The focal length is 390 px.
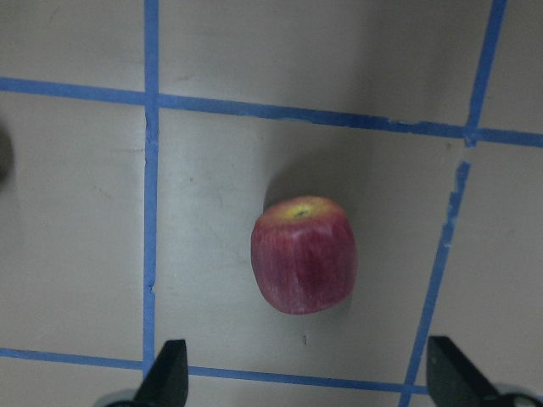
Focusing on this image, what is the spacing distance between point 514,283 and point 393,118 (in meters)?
0.18

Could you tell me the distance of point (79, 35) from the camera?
273 millimetres

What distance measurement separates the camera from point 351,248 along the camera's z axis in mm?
264

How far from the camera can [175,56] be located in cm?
27.7

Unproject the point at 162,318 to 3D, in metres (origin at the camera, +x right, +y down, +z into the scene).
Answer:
(-0.098, 0.099, 0.345)

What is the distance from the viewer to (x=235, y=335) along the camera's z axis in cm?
35.1

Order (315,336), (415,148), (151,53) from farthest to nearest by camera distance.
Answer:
(315,336)
(415,148)
(151,53)

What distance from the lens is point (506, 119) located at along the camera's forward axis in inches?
11.40

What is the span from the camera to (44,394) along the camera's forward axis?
0.37 metres

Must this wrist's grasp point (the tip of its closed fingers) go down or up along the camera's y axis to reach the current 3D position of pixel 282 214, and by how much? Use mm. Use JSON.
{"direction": "up", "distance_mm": 51}

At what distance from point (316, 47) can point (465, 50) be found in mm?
105

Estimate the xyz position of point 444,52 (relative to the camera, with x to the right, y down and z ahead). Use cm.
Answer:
(11.9, -10.7, 27.5)

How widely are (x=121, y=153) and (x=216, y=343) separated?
0.607 feet

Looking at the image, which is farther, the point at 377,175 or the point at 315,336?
the point at 315,336

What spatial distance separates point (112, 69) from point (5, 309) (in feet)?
0.76

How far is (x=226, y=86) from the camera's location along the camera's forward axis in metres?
0.28

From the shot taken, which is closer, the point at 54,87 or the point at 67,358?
the point at 54,87

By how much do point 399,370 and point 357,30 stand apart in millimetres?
293

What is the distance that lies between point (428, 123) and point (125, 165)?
23.0 cm

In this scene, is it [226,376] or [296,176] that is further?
[226,376]

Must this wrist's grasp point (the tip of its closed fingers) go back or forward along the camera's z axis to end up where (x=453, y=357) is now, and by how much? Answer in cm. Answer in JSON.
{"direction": "back", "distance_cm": 3.4}

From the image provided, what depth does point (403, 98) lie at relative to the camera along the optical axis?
28.5 cm

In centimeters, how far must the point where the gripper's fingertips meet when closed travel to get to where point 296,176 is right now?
16.5

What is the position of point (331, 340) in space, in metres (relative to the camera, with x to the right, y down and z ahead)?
(0.052, 0.121, 0.353)

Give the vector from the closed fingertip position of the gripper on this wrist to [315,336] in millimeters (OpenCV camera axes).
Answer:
(24, 60, 191)

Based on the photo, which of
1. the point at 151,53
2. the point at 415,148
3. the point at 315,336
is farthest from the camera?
the point at 315,336

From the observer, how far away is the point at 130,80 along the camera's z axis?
0.28 metres
